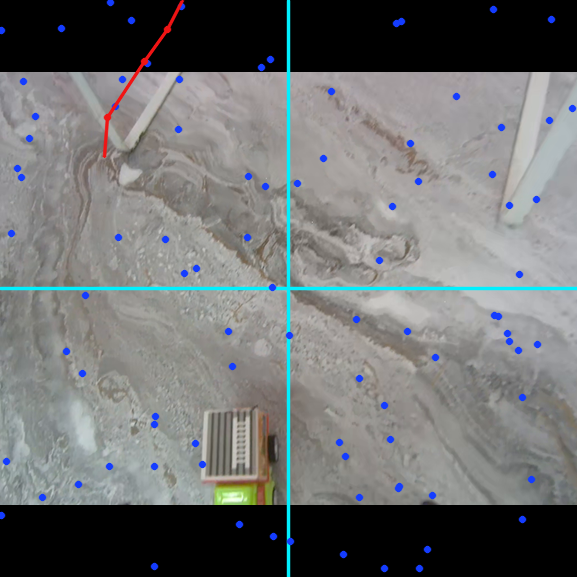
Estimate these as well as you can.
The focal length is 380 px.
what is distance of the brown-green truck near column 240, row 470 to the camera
roughly 0.165 meters
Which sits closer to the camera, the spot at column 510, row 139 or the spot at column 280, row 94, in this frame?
the spot at column 510, row 139
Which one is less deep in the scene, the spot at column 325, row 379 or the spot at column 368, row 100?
the spot at column 325, row 379
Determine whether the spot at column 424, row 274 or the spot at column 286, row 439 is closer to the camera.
the spot at column 286, row 439
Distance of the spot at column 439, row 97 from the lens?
roughly 0.290 meters
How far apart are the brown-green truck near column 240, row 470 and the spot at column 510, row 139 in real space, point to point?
roughly 0.258 meters
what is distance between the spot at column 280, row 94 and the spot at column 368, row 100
roughly 0.070 meters
